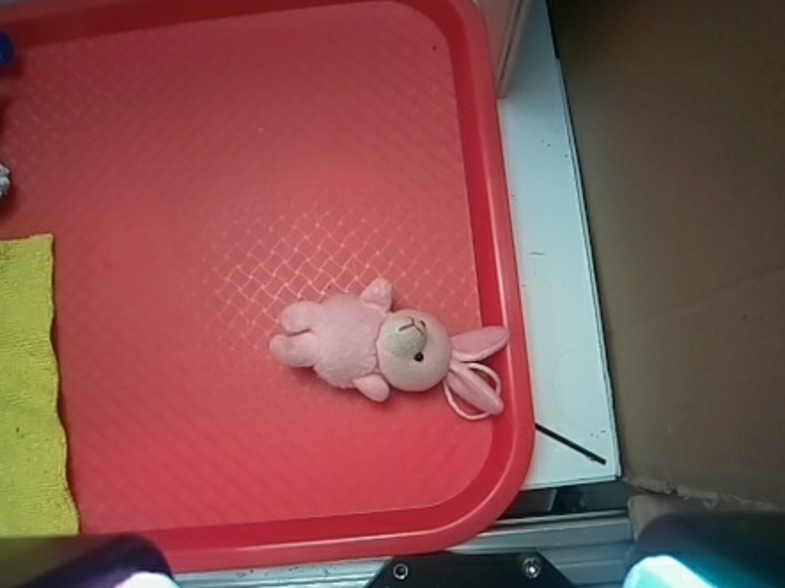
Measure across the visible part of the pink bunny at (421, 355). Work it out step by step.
Actual span ≈ 10.6 cm
Edge pixels: (289, 306), (498, 384)
Apparent span = √((498 − 289)² + (384 − 306)²) = 223 px
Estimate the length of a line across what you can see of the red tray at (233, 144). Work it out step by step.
Actual span ≈ 23.7 cm
Edge pixels: (55, 294), (511, 237)
Apparent span = √((511 − 55)² + (294 − 237)²) = 460 px
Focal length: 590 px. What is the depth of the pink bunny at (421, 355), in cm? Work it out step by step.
Distance from the camera = focal length × actual span / apparent span = 590 × 10.6 / 223 = 28.0 cm
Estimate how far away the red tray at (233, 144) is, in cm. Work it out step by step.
Distance from the camera = focal length × actual span / apparent span = 590 × 23.7 / 460 = 30.4 cm
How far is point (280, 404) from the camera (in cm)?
29.2
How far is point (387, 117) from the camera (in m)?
0.306
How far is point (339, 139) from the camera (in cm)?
30.5
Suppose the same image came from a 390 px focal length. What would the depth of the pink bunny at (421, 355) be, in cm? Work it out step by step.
Distance from the camera = focal length × actual span / apparent span = 390 × 10.6 / 223 = 18.5 cm
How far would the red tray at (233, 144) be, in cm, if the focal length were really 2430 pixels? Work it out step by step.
Distance from the camera = focal length × actual span / apparent span = 2430 × 23.7 / 460 = 125.2 cm
